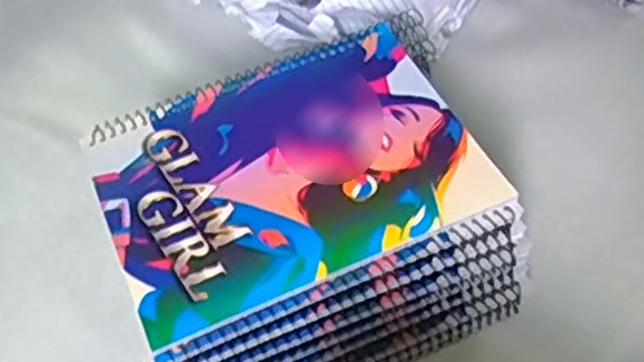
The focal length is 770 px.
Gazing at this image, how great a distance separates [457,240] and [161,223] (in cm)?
15.2

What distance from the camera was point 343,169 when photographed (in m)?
0.414

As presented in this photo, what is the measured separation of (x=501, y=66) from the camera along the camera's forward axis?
0.574 metres

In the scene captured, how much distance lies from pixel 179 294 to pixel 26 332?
14.7 centimetres

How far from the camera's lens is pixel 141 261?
38.4 cm

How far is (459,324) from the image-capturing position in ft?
1.411

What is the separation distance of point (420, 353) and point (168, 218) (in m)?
0.157

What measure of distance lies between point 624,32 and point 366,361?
33.2 centimetres

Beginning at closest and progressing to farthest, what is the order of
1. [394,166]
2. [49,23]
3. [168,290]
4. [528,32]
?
[168,290]
[394,166]
[528,32]
[49,23]

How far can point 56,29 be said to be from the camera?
64.1 cm

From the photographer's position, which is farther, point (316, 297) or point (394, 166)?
point (394, 166)

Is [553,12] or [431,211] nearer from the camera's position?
[431,211]

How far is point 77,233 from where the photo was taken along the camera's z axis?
19.91 inches

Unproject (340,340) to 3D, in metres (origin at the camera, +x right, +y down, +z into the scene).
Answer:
(0.010, 0.082, 0.398)

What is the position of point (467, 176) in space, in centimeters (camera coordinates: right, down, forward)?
(7.6, -0.3, 40.5)

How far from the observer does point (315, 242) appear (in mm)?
384

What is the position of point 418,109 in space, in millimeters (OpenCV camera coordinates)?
(54, -40, 435)

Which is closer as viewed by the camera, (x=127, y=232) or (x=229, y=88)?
(x=127, y=232)

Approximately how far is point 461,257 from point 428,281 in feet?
0.068

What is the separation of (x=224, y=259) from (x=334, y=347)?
2.95 inches

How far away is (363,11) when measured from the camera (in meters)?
0.524

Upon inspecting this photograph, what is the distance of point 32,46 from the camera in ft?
2.072

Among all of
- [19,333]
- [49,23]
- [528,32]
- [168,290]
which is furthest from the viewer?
[49,23]
